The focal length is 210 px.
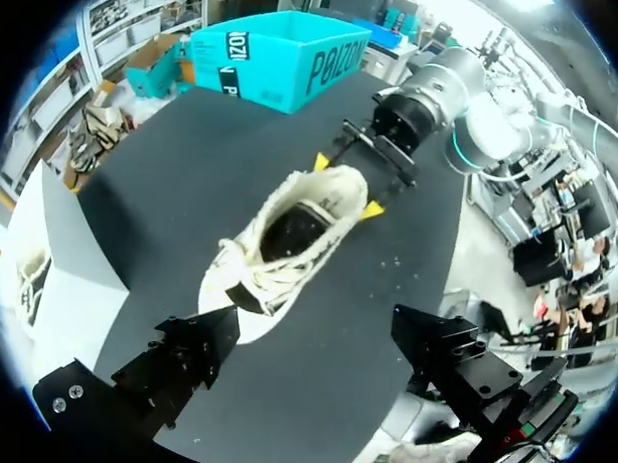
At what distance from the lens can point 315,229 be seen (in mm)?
197

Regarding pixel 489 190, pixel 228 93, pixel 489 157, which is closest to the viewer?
pixel 489 157

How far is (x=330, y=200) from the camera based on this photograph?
10.91 inches

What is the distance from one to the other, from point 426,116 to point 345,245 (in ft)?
0.66

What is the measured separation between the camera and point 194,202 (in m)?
0.27

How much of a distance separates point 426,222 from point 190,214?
37.7 cm

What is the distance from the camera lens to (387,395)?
217mm

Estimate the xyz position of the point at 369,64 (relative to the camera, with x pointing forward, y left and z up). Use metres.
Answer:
(1.013, -0.378, 1.070)

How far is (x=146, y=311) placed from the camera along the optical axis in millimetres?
198

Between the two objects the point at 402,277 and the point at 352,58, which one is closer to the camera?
the point at 402,277

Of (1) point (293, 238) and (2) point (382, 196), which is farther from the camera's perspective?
(2) point (382, 196)

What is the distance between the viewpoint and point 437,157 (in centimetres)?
42.7

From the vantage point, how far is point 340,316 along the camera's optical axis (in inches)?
9.86

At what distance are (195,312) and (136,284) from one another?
98 mm

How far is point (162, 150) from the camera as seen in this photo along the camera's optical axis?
288 millimetres

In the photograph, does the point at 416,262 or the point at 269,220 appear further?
the point at 416,262

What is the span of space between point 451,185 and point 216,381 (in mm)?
562

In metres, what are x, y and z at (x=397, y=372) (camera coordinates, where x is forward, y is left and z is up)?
(0.232, -0.122, -0.199)

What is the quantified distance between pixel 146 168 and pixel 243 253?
268mm

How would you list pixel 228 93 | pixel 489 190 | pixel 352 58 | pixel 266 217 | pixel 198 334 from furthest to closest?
pixel 489 190
pixel 352 58
pixel 228 93
pixel 266 217
pixel 198 334

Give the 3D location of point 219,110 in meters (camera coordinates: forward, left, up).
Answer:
(0.346, 0.178, 0.240)

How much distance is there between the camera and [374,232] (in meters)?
0.31

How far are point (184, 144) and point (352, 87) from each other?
0.44 m
